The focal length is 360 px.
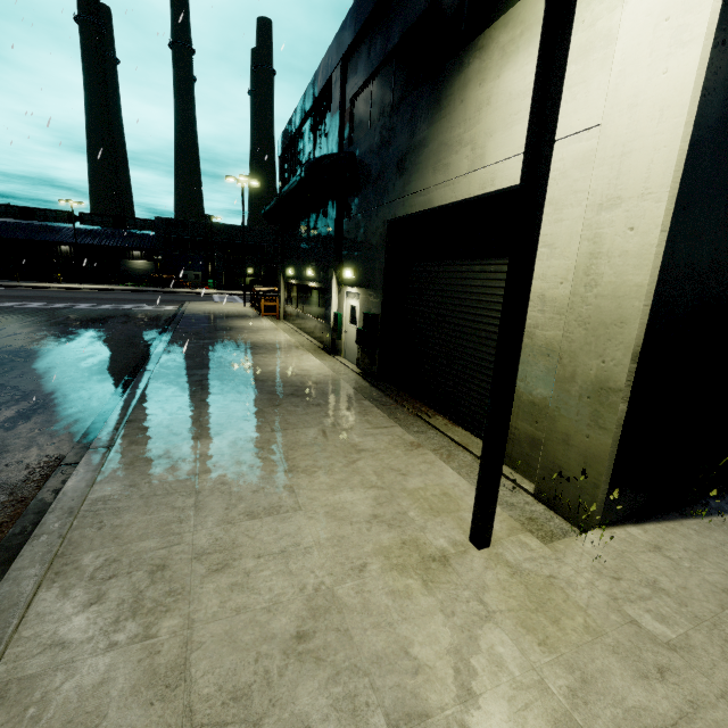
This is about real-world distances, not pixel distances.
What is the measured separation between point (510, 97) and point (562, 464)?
573cm

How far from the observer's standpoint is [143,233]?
5941cm

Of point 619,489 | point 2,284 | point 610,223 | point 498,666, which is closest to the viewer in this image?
point 498,666

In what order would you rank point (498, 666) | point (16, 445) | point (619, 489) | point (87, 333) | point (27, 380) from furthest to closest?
point (87, 333) → point (27, 380) → point (16, 445) → point (619, 489) → point (498, 666)

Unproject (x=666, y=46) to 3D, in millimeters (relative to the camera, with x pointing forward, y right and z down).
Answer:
(3689, 3061, -3223)

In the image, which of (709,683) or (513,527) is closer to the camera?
(709,683)

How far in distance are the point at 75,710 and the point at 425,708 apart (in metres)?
2.35

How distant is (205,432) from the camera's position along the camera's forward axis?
21.7 feet

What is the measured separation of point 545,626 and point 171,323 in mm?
21745

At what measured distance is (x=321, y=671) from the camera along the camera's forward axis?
108 inches

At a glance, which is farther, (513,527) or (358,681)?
(513,527)

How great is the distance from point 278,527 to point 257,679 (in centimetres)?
167

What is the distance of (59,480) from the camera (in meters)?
5.25

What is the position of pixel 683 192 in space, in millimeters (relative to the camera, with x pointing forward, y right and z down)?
(3723, 3263, -1751)

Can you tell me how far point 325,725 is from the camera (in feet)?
7.91

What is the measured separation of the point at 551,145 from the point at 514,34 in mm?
4171

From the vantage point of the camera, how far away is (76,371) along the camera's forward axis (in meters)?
10.8

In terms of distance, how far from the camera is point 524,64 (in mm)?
5551

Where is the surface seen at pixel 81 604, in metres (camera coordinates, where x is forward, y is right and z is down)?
(3.16, -2.45, 2.09)

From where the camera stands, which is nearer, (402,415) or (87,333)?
(402,415)

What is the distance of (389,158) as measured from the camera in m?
9.69

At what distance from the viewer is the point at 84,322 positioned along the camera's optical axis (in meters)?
19.5

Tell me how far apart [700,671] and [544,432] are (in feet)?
9.62
